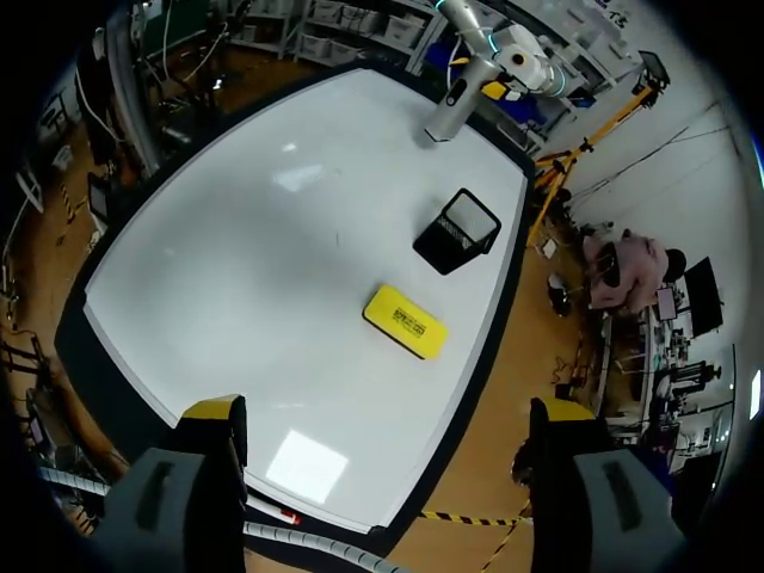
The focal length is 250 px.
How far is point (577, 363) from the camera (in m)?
1.58
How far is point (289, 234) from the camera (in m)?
0.32
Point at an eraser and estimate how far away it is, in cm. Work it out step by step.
Pixel: (406, 320)
Edges: (372, 298), (442, 348)
Size in pixels = √((442 - 372)² + (348 - 298)²) = 86 px
Physical size ≈ 11.1 cm
Distance from the camera = focal length × physical size / size in pixels = 250 × 11.1 / 86 = 32.3 cm
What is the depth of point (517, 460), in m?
1.18
